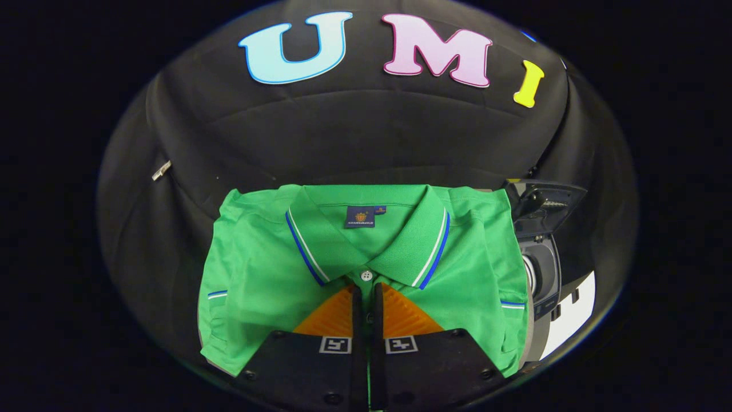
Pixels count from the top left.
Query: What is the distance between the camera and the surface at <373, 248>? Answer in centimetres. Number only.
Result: 17.5
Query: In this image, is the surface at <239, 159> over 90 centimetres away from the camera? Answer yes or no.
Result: No.
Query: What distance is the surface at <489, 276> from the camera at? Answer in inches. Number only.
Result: 5.6
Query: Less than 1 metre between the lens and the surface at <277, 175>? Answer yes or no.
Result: Yes.
